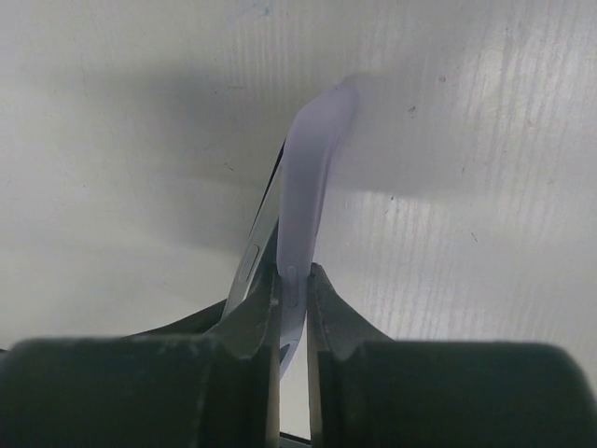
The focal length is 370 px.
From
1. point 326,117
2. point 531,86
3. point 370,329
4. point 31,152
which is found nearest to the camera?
point 370,329

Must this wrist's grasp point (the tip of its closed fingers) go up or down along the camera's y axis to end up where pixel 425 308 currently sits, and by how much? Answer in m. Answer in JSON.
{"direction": "down", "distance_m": 0.027}

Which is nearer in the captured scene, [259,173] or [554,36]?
[554,36]

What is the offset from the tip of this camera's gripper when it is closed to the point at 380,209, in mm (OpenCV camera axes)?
(42, -27, 35)

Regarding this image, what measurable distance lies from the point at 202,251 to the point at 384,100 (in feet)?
0.470

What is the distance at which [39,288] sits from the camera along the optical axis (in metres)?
0.315

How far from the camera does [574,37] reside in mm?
131

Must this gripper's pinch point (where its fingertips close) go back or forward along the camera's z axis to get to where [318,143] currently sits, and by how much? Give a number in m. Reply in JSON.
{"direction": "back", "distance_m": 0.033}

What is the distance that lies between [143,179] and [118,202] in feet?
0.100

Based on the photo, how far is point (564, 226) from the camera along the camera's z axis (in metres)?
0.159

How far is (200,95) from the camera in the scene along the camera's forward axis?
187mm

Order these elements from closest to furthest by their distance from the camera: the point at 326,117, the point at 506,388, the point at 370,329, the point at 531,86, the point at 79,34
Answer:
the point at 506,388 < the point at 370,329 < the point at 326,117 < the point at 531,86 < the point at 79,34

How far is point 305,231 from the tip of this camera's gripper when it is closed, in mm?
26

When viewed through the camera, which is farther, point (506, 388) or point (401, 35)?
point (401, 35)

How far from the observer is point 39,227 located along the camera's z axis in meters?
0.276

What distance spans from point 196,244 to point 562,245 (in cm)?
19.8

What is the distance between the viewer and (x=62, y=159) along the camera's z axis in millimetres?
237

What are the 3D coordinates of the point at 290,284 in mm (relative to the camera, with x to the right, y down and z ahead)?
(-3, 20, 134)

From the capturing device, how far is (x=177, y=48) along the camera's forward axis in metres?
0.179

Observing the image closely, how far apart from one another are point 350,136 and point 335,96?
24mm

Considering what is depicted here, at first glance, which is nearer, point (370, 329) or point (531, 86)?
point (370, 329)

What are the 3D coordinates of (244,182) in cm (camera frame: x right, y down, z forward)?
(-3.0, -2.5, 20.1)

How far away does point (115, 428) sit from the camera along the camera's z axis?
30 mm

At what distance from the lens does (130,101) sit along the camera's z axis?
202mm

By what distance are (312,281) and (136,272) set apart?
0.618 ft

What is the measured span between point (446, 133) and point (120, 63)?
17.0cm

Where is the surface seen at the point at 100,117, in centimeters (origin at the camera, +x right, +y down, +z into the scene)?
(-11.7, -6.6, 21.3)
